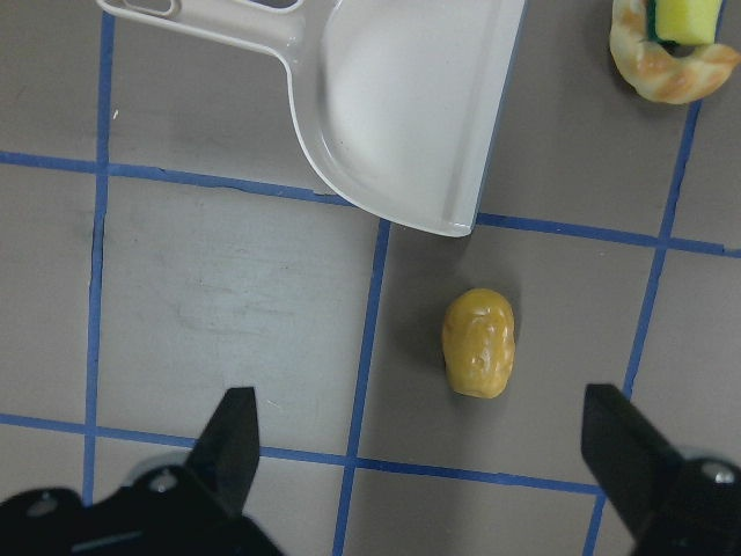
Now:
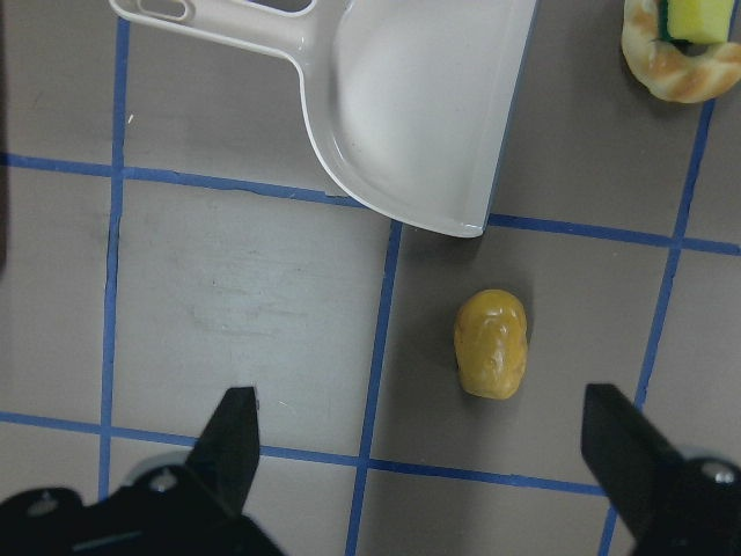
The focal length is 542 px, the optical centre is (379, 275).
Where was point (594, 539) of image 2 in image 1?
[580, 536]
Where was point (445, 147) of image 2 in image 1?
[433, 146]
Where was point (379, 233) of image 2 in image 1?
[367, 232]
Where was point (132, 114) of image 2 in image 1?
[117, 109]
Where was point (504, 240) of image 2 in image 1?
[492, 239]
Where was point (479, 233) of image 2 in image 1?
[468, 232]
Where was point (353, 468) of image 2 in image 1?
[341, 467]
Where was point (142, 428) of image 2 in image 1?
[128, 427]
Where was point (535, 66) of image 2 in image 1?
[524, 66]
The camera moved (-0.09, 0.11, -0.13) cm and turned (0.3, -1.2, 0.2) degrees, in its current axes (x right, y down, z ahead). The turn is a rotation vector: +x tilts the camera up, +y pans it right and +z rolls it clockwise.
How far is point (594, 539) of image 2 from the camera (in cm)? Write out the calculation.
In image 1: (580, 536)
Lens distortion: small
Without the rotation = (580, 536) rotated by (-0.3, 1.2, -0.2) degrees = (594, 541)
Parallax in y = 541 - 539 = 2 px, too small to triangulate
Estimated depth ≈ 50.7 cm
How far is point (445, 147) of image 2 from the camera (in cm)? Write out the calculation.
In image 1: (433, 146)
Lens distortion: small
Without the rotation = (433, 146) rotated by (-0.3, 1.2, -0.2) degrees = (444, 148)
Parallax in x = 444 - 445 = -1 px, too small to triangulate
Estimated depth ≈ 43.2 cm
